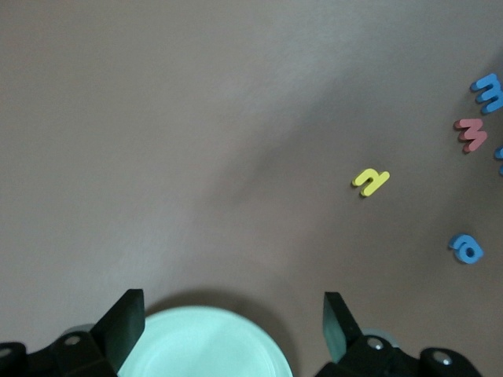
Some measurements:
Relative to the claw's center line in the wrist camera, how far up or down is the green plate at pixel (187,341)? Down: 10.3cm.
How far do the fingertips need to slide left or right to match up with the green plate? Left: 5.8cm.
Is the green plate beyond where the jaws end up after a 20cm advance along their pointing direction? Yes or no? No.
